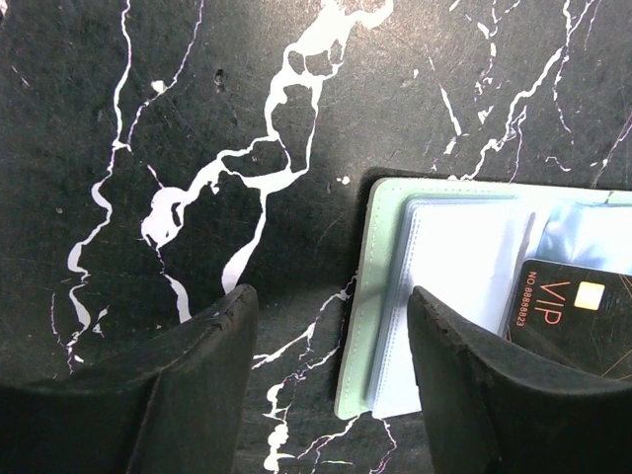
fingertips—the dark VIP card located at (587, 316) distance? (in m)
0.10 meters.

